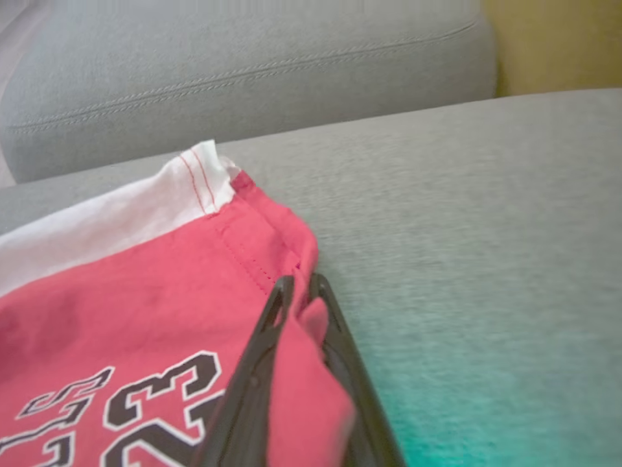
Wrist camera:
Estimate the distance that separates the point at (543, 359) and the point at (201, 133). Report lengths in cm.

Around 33 cm

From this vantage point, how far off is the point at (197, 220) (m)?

Around 0.14 m

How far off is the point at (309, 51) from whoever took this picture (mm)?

Around 311 mm

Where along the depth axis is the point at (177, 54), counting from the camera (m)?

Around 0.31 m

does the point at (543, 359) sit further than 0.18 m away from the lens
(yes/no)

No

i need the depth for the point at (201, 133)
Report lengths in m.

Around 0.33 m

